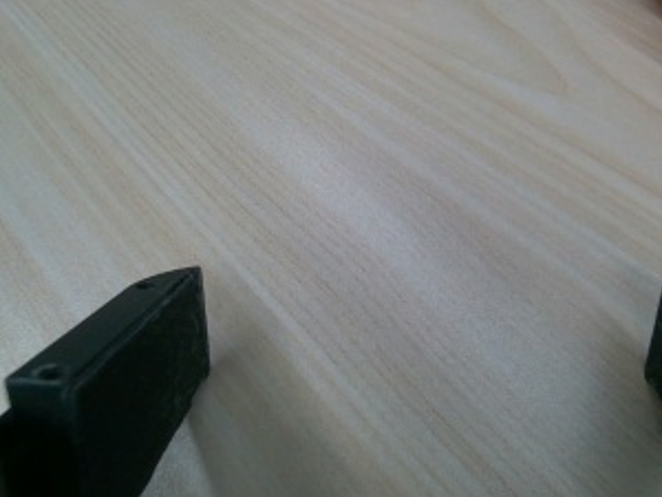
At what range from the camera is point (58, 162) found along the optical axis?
131 millimetres

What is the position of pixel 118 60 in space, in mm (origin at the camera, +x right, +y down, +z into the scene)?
(-62, -55, 148)

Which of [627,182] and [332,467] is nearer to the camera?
[332,467]

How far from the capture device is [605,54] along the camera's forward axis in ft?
0.443

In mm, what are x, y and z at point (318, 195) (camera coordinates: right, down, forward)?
(-3, -13, 119)

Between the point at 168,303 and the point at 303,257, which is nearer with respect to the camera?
the point at 168,303

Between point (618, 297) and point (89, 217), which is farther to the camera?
point (89, 217)

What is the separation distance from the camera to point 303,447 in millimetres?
92

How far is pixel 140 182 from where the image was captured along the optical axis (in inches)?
4.96

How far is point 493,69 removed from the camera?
0.135m

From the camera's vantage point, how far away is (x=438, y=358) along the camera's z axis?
98 millimetres

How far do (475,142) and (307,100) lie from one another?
0.048 m

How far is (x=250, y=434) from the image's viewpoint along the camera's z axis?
0.094 meters

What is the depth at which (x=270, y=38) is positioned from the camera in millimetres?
148

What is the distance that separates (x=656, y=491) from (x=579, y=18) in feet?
0.437

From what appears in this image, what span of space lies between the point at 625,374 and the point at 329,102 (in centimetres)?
9.9

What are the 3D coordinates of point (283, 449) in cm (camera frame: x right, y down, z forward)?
(-0.9, 3.8, 9.2)

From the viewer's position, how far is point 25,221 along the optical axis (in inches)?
4.84

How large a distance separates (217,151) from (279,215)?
0.027m

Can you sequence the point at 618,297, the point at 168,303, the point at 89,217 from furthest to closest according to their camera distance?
1. the point at 89,217
2. the point at 618,297
3. the point at 168,303

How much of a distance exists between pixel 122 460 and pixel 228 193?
0.070 meters

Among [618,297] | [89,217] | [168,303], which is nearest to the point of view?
[168,303]

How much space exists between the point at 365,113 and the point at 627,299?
80 mm
